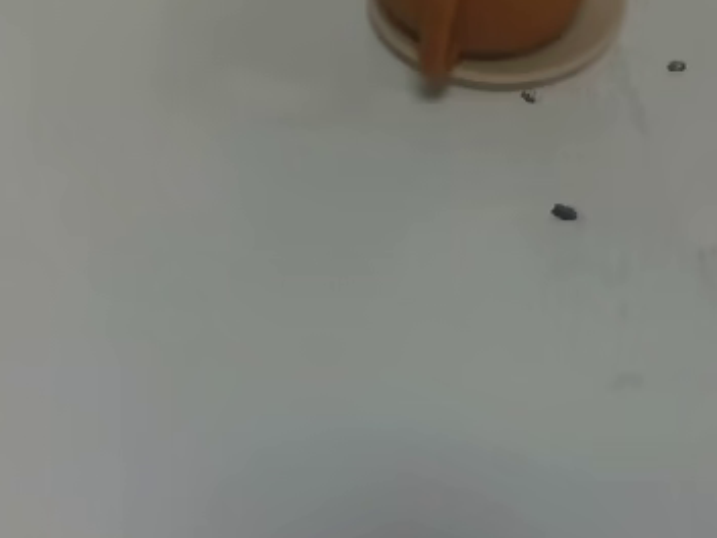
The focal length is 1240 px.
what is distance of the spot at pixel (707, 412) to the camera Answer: It's about 365 millimeters away.
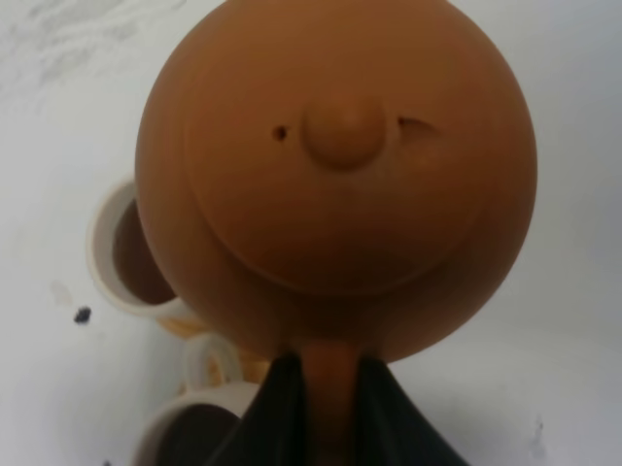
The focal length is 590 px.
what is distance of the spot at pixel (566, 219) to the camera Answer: It's about 190 millimeters away.
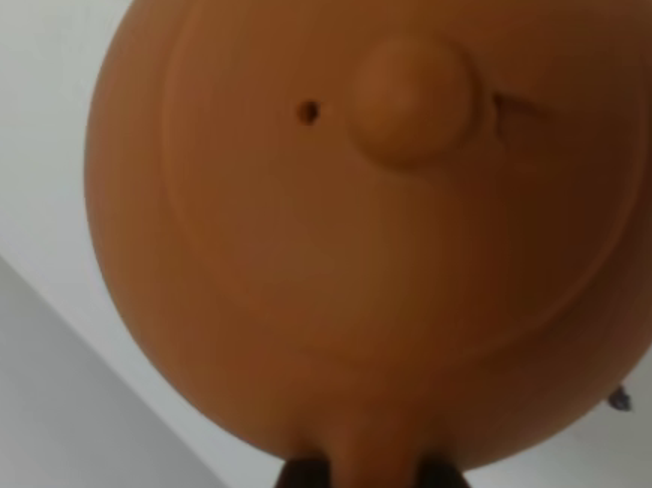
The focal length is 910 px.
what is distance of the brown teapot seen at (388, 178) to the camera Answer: It's about 96 millimeters away.
